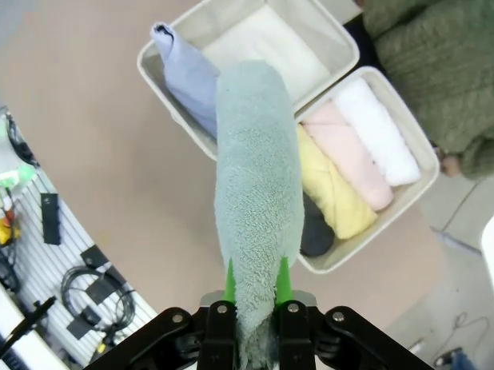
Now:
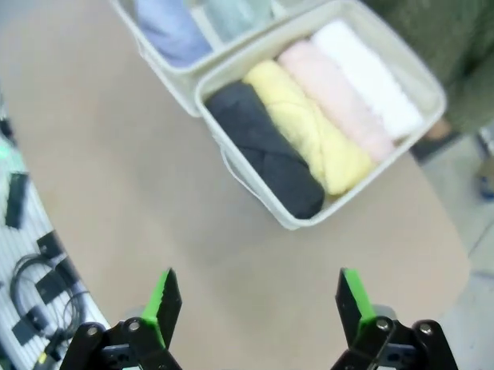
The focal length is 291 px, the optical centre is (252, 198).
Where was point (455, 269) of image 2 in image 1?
[432, 267]
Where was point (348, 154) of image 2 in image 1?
[356, 208]
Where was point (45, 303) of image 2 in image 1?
[97, 304]
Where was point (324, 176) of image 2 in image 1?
[336, 224]
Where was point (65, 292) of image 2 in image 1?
[114, 294]
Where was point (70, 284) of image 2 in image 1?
[118, 286]
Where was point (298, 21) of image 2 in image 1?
[323, 95]
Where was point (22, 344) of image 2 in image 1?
[79, 339]
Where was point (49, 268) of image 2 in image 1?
[97, 277]
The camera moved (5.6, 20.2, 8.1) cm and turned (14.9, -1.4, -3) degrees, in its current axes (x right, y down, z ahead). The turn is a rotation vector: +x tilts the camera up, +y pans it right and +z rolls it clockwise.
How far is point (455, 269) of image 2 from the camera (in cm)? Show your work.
Match in image 1: (432, 267)
Lens distortion: too large to triangulate
Depth ≈ 44.0 cm
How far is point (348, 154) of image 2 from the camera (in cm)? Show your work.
Match in image 1: (356, 208)
Lens distortion: small
With the camera's turn undone = (356, 208) rotated by (-14.9, 1.4, 3) degrees = (366, 293)
Parallax in y = 293 - 154 = 139 px
Pixels from centre = 293 - 198 = 95 px
Depth = (focal length · move down - pixels from centre · move ahead) / parallax = (291 · 20.2 - 95 · 8.1) / 139 = (5878.2 - 769.5) / 139 = 5108.7 / 139 = 36.8 cm
